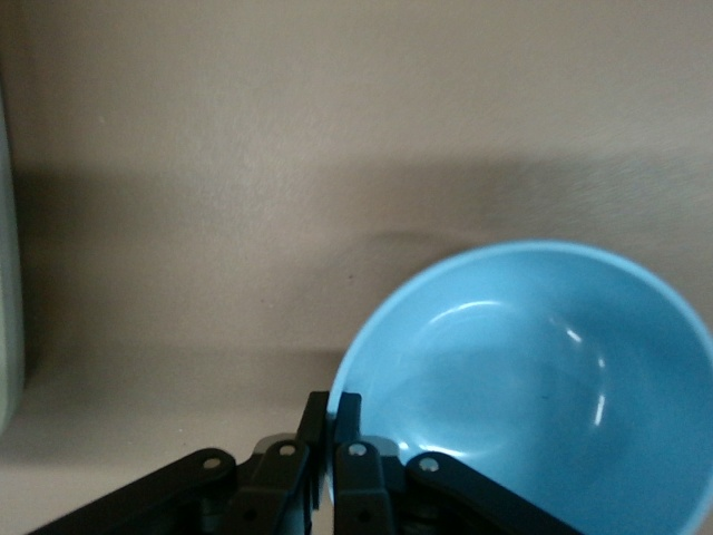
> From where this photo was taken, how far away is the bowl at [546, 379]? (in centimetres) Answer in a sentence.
In camera coordinates, the bowl at [546, 379] has a depth of 18.1 centimetres.
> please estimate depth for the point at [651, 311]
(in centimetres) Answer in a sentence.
The point at [651, 311] has a depth from the camera of 15.2 centimetres.
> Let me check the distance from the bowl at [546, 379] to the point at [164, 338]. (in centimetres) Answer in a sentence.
Taking depth into account, the bowl at [546, 379] and the point at [164, 338] are 16.8 centimetres apart.
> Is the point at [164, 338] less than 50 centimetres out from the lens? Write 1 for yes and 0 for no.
1
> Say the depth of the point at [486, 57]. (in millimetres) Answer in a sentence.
Looking through the camera, the point at [486, 57] is about 164 millimetres away.
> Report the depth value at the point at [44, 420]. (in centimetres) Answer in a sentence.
The z-distance from the camera to the point at [44, 420] is 20.6 centimetres.
